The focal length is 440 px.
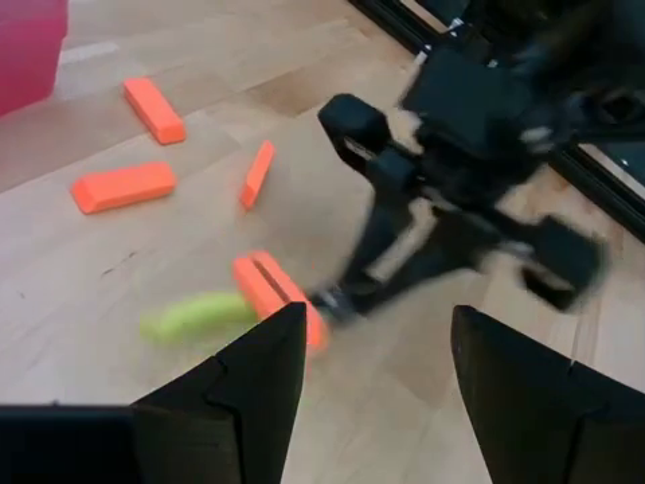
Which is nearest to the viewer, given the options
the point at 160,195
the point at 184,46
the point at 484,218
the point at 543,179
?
the point at 484,218

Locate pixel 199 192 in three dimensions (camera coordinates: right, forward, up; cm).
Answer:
(-8.8, 31.4, 3.5)

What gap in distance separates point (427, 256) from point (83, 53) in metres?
0.311

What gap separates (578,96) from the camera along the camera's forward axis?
0.207 meters

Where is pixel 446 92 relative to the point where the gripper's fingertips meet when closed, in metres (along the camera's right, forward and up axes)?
(0.042, 0.086, 0.088)

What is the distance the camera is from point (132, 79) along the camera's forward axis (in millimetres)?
337

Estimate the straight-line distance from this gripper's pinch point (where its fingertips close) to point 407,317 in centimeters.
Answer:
22.8

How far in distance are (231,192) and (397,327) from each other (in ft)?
0.518

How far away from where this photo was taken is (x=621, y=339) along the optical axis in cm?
43.1

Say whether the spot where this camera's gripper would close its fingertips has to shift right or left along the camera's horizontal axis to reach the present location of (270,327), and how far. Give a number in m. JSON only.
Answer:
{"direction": "left", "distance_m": 0.024}

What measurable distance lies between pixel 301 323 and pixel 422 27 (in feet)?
2.169

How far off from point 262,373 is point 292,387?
22 mm

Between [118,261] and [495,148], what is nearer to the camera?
[495,148]

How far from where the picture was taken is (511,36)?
529mm

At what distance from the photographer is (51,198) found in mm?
266

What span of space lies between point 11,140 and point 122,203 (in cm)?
7.8

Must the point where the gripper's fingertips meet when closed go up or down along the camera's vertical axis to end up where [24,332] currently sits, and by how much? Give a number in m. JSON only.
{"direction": "down", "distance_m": 0.025}

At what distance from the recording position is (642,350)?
0.436 m

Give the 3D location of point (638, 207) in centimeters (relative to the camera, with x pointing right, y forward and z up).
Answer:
(44.9, 59.7, 4.9)

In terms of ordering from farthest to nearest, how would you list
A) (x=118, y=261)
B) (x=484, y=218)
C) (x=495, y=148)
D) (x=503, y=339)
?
(x=118, y=261)
(x=484, y=218)
(x=495, y=148)
(x=503, y=339)

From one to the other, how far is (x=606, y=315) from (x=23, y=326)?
503mm

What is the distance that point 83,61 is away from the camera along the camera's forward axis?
0.343 meters

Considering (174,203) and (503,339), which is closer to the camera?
(503,339)

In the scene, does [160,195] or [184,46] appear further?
[184,46]

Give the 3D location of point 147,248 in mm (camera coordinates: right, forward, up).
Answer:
(-109, 273, -4)

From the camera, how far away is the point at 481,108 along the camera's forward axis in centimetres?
19.0

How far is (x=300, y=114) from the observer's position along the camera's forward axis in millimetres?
419
